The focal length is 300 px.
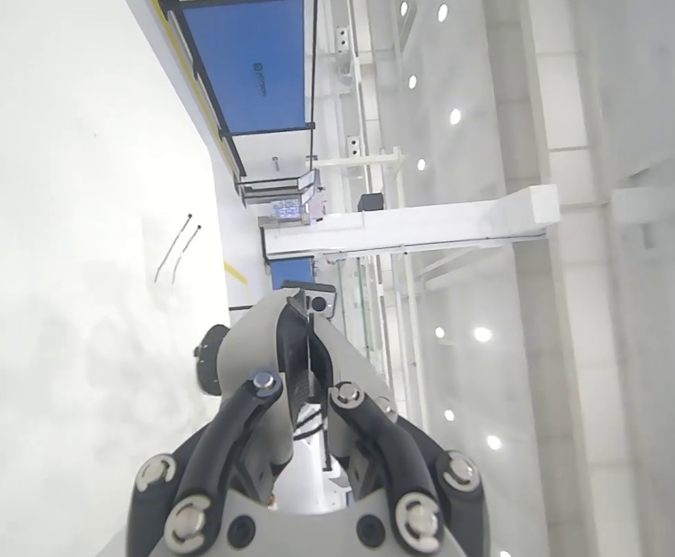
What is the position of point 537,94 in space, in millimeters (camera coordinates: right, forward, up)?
(1784, 3160, 1670)

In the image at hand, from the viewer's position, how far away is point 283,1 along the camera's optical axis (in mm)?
1618

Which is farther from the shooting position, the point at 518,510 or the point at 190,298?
the point at 518,510

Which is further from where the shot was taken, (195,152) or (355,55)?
(355,55)

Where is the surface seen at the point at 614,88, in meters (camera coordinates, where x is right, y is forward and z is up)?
(2.262, 2.955, 1.561)

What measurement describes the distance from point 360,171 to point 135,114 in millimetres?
4375

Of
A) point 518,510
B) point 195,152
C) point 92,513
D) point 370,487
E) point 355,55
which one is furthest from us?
point 355,55

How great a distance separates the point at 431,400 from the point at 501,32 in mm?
4463

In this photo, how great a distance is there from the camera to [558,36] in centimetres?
318.1

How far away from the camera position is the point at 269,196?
128.08 inches

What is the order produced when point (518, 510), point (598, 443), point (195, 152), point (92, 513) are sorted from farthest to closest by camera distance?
point (518, 510), point (598, 443), point (195, 152), point (92, 513)

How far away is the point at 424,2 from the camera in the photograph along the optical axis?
410.9cm

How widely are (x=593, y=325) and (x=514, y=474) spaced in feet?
5.922

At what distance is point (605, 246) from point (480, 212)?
3.356 feet

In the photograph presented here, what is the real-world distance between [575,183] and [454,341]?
211.7 centimetres

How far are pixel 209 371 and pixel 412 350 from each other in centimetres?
468.1

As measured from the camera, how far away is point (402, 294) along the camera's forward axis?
4.705 metres

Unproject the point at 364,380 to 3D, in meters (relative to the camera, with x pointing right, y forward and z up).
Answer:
(0.007, 0.093, -0.032)

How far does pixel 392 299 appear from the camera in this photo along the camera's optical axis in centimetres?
471.3

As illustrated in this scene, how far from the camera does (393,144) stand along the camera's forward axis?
466.0cm

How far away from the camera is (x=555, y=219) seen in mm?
2896

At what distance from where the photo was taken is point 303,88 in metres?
2.150

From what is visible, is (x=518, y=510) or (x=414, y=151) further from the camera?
(x=414, y=151)
